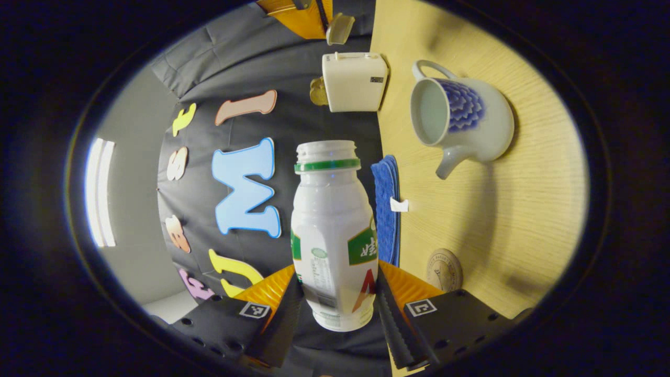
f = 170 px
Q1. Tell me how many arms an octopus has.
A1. An octopus has eight arms.

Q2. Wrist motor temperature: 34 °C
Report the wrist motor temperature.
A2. The wrist motor temperature is 34 °C.

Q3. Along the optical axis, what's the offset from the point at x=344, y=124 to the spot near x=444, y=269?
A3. -0.337 m

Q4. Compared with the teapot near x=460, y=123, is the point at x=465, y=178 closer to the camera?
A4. no

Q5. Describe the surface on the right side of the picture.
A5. It is a light, yellowish surface with a wood grain.

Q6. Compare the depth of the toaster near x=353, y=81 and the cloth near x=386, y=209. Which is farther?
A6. the cloth

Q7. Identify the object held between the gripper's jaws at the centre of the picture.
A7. A white plastic bottle.

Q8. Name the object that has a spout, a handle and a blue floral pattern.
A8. A teapot.

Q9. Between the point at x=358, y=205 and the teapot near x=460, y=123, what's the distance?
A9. 0.087 m

